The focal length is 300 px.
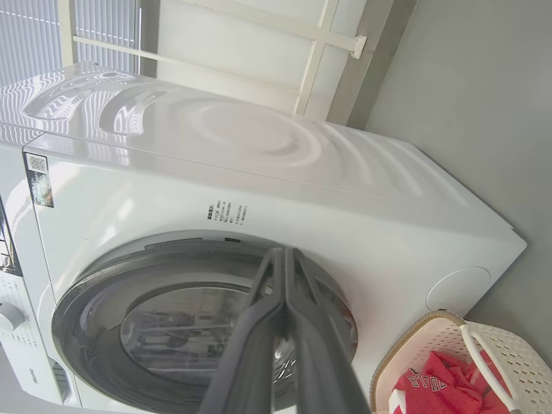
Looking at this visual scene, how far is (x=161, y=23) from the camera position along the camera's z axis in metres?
1.149

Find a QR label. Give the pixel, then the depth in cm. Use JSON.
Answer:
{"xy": [38, 172], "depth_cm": 34.9}

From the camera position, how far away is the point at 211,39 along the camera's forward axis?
1.233 m

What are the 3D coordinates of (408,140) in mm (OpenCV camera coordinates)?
(388, -194, 897)

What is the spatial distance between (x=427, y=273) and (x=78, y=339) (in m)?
0.537

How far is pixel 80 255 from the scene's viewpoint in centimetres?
39.1

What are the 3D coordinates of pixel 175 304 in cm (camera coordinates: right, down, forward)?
(-15.6, 15.2, 45.2)

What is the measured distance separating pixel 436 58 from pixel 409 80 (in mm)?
119

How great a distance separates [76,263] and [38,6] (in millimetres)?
1164

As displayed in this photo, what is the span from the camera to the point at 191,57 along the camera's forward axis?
1.257m

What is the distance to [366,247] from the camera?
1.384ft

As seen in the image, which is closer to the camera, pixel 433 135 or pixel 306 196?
pixel 306 196

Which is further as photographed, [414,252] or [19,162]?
[414,252]

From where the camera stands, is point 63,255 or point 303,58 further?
point 303,58

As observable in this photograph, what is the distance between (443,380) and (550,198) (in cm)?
34.2

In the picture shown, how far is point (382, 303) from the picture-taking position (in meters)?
0.470

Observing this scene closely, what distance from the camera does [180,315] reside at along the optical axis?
471 millimetres

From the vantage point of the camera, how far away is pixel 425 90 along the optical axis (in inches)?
34.19
